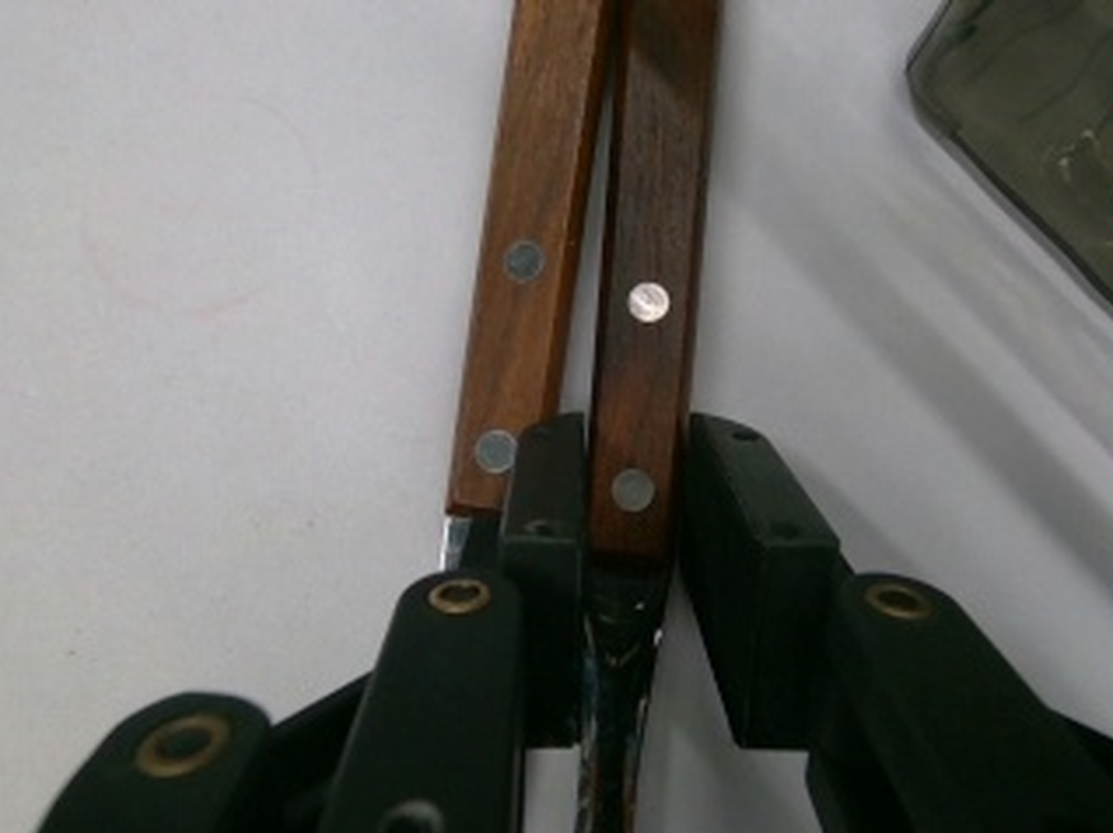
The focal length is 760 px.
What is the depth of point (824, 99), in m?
0.12
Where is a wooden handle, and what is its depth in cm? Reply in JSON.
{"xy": [558, 43], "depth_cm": 11.2}
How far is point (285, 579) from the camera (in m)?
0.11
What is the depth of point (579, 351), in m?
0.11
